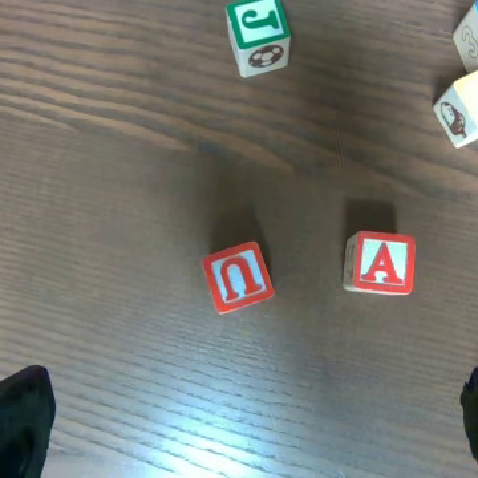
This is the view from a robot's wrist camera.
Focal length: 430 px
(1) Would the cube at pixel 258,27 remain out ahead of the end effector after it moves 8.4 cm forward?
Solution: yes
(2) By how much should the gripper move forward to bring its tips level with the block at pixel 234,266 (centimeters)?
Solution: 11.9 cm.
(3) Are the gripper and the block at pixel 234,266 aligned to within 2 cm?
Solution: no
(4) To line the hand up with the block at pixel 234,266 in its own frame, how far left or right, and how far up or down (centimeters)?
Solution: 0.9 cm to the left, then 3.6 cm down.
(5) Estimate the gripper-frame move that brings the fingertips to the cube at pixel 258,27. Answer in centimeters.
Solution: 0.3 cm to the right, then 7.3 cm up, then 19.3 cm forward.
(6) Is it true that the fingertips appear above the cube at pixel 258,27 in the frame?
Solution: No.
